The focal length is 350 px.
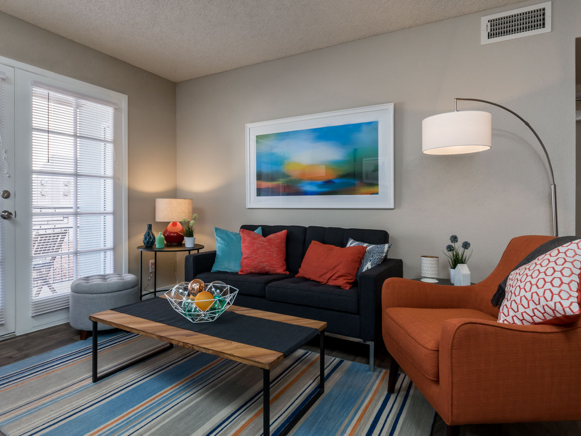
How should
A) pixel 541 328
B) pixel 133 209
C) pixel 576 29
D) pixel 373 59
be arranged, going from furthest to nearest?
1. pixel 133 209
2. pixel 373 59
3. pixel 576 29
4. pixel 541 328

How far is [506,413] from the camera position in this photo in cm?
141

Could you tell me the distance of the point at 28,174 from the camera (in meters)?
2.94

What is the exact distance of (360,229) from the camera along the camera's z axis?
10.6 feet

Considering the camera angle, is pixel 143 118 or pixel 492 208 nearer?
pixel 492 208

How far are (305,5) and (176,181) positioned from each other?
264cm

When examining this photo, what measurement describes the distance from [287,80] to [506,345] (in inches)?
125

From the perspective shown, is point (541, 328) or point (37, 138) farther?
point (37, 138)

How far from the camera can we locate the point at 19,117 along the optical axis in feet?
9.44

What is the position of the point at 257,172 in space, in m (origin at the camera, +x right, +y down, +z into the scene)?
(-0.37, -0.51, 3.90)

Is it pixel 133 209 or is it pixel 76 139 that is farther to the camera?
pixel 133 209

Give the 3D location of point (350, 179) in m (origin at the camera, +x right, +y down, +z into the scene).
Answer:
(0.57, -0.37, 3.37)

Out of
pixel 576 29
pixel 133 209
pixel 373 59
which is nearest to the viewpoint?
pixel 576 29

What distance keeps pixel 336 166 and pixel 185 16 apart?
1854mm

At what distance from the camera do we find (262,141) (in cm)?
385

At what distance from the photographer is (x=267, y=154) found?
12.5ft

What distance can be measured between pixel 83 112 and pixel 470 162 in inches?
141

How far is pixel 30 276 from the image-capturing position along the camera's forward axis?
2.96 metres

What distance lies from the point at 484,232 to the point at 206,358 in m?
2.37

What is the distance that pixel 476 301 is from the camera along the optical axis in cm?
216

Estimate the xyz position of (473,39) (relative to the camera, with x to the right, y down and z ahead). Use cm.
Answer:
(149, -145, 290)

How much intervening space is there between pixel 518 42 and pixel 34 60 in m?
4.00

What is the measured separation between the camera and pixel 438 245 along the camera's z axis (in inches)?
120
